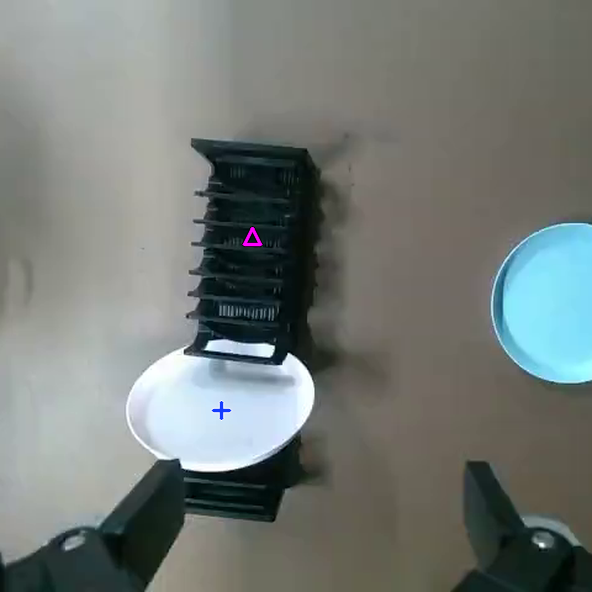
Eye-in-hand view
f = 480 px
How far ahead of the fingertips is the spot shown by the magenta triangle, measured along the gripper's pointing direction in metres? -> 0.39
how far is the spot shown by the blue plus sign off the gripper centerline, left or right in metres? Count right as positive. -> -0.13
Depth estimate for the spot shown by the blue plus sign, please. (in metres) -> 0.50
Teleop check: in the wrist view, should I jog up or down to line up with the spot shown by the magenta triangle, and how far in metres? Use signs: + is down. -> -0.08
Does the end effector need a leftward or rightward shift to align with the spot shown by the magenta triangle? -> left
